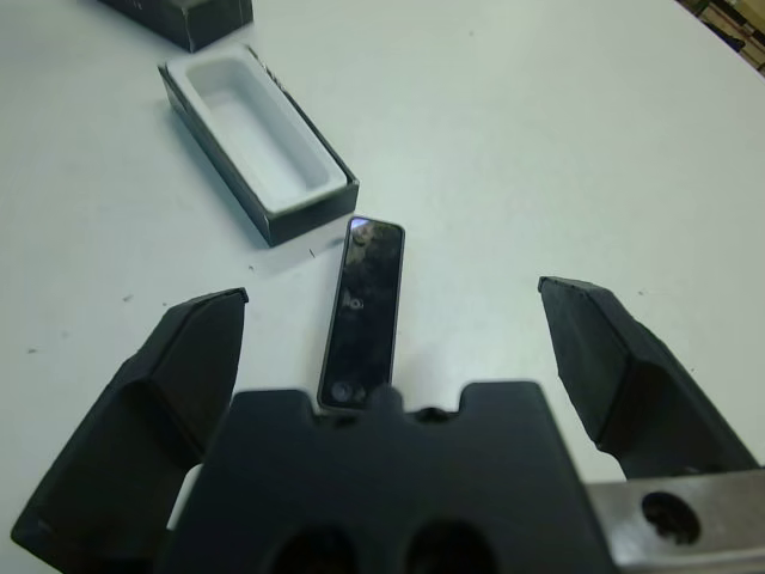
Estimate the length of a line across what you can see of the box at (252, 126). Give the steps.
Actual size ≈ 10.8 cm
Edges: (203, 54), (321, 224)
Apparent size = √((321 − 203)² + (224 − 54)²) = 207 px
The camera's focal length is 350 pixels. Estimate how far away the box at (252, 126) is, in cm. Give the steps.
Distance from the camera = focal length × actual size ÷ apparent size = 350 × 10.8 ÷ 207 = 18.3 cm
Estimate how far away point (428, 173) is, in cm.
21.2
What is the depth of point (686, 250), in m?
0.24
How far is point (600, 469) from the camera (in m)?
0.17
